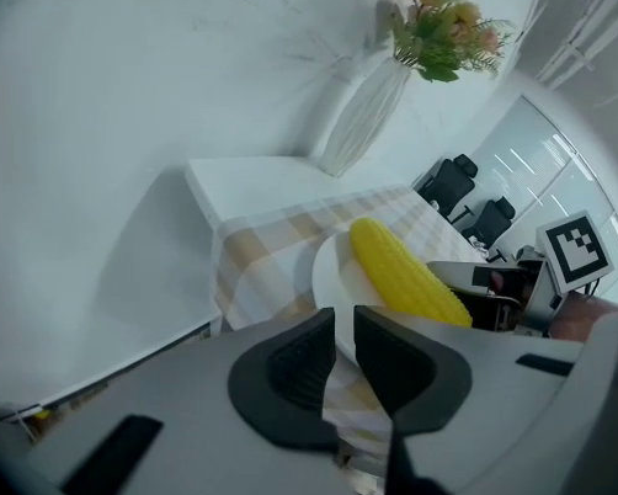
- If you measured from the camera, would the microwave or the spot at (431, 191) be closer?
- There isn't a microwave in this view.
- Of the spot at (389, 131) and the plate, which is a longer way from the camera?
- the spot at (389, 131)
